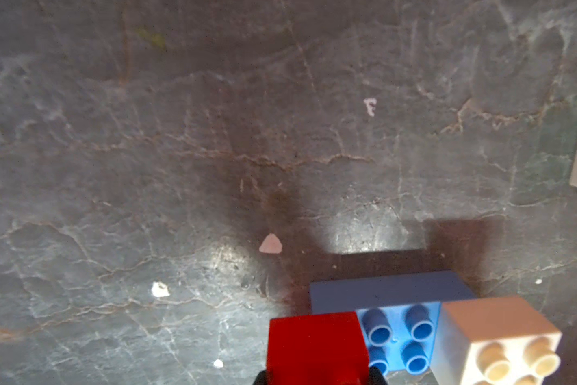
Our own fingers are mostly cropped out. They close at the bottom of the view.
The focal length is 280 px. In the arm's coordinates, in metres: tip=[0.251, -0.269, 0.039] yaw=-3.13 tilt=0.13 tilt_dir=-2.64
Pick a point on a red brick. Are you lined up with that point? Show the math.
Red brick: pixel (317, 348)
Where the gripper would land: (318, 383)
Gap right in the image ≈ -0.001 m
Gap up in the image ≈ 0.018 m
Image right, in the arm's axes = (cos(yaw), sin(yaw)) = (cos(-3.13), sin(-3.13)) = (-1.000, -0.012)
Image up, in the arm's axes = (-sin(yaw), cos(yaw)) = (0.012, -1.000)
Move = gap right × image right + gap up × image up = -0.001 × (-1.000, -0.012) + 0.018 × (0.012, -1.000) = (0.001, -0.018) m
New position = tip + move = (0.251, -0.269) + (0.001, -0.018) = (0.252, -0.287) m
Distance to move = √(0.001² + (-0.018)²) = 0.018 m
Lined up (within 0.02 m)? 0.018 < 0.02, so yes
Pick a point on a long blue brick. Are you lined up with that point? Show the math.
Long blue brick: pixel (394, 336)
Where the gripper would land: (318, 383)
Gap right in the image ≈ 0.031 m
Gap up in the image ≈ 0.007 m
Image right, in the arm's axes = (cos(yaw), sin(yaw)) = (cos(-3.13), sin(-3.13)) = (-1.000, -0.012)
Image up, in the arm's axes = (-sin(yaw), cos(yaw)) = (0.012, -1.000)
Move = gap right × image right + gap up × image up = 0.031 × (-1.000, -0.012) + 0.007 × (0.012, -1.000) = (-0.031, -0.007) m
New position = tip + move = (0.251, -0.269) + (-0.031, -0.007) = (0.220, -0.276) m
Distance to move = √((-0.031)² + (-0.007)²) = 0.032 m
Lined up (within 0.02 m)? 0.032 ≥ 0.02, so no
